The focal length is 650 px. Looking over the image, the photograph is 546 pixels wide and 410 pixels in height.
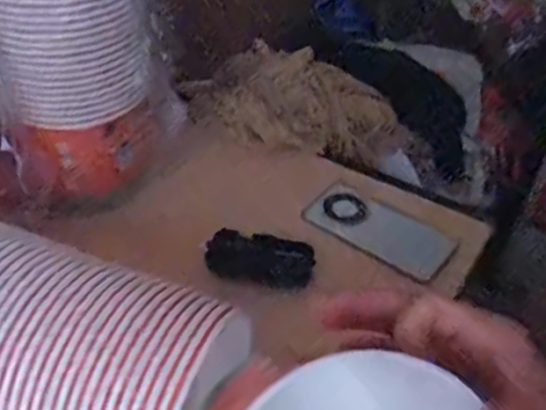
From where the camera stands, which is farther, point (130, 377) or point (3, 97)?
point (3, 97)

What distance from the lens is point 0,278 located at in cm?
47.4

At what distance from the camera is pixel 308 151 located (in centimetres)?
80.5

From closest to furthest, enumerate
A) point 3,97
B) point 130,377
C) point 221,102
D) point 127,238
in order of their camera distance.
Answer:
point 130,377
point 3,97
point 127,238
point 221,102

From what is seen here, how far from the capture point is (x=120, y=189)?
26.68 inches

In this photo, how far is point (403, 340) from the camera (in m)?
0.366

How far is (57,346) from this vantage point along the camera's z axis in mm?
475

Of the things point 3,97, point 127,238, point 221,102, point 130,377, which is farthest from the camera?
point 221,102

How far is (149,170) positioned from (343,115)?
0.902ft

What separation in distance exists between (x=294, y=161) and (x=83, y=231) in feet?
0.880

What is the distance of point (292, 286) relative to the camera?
25.07 inches

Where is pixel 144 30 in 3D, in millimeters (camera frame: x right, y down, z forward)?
(-123, -167, 617)

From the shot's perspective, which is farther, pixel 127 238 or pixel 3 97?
pixel 127 238

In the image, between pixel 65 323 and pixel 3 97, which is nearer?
pixel 65 323

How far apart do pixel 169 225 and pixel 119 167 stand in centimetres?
8.1

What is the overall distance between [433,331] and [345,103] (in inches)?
20.57

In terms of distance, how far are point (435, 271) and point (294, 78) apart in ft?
1.022

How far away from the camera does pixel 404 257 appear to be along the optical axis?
0.700 m

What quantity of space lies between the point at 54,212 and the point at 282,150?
0.950ft

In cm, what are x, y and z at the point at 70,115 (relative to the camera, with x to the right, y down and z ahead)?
(-19.6, -8.6, 62.4)

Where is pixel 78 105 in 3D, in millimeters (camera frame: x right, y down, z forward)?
(-188, -96, 623)

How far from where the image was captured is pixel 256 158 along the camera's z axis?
77.3cm

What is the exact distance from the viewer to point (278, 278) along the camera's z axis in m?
0.642
